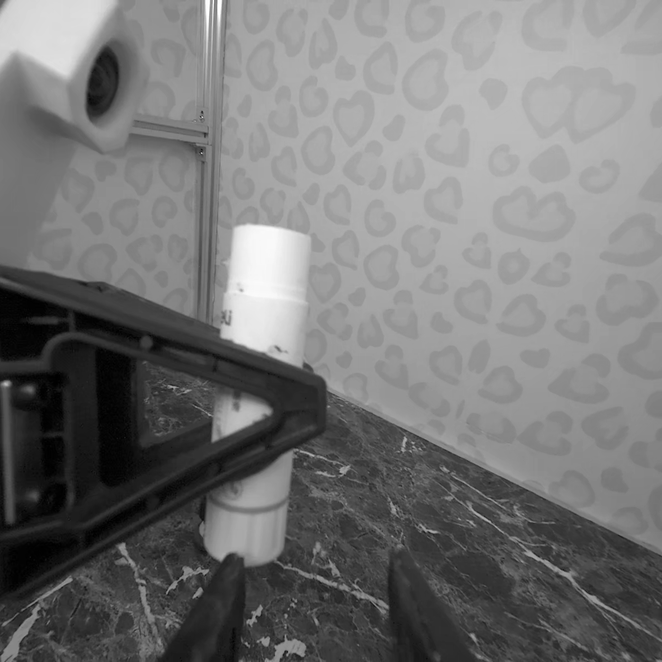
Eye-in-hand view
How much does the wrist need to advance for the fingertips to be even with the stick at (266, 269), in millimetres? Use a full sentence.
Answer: Along the gripper's pointing direction, the stick at (266, 269) lies ahead of the fingertips by 36 mm.
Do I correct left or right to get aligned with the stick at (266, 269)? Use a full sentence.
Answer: Relative to my fingers, the stick at (266, 269) is on my left.
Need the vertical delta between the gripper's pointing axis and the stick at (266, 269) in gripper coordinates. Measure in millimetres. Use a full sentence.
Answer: In the end effector frame, the vertical misalignment between the approach axis and the stick at (266, 269) is 56 mm up.
